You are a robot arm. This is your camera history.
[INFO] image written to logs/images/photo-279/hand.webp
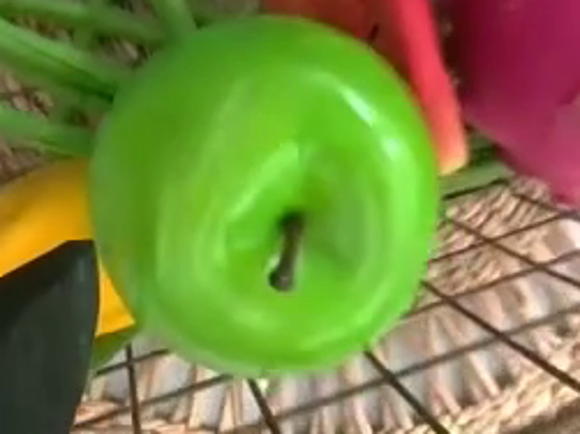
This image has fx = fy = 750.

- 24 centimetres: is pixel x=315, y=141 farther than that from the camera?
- nope
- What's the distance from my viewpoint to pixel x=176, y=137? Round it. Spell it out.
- thirteen centimetres
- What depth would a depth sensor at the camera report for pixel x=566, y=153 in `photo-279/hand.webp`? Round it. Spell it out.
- eighteen centimetres
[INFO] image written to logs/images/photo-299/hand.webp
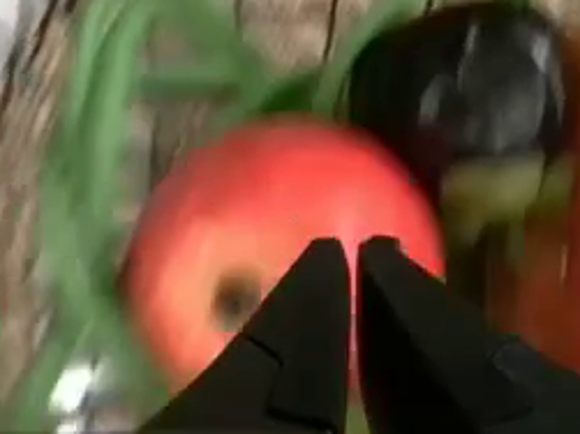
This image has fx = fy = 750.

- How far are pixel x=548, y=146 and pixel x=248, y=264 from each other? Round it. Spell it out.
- seven centimetres
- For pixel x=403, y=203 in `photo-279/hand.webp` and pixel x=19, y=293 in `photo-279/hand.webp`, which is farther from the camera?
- pixel x=403, y=203 in `photo-279/hand.webp`
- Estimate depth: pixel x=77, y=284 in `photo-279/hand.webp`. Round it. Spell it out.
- ten centimetres
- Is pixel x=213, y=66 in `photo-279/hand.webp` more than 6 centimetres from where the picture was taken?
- yep
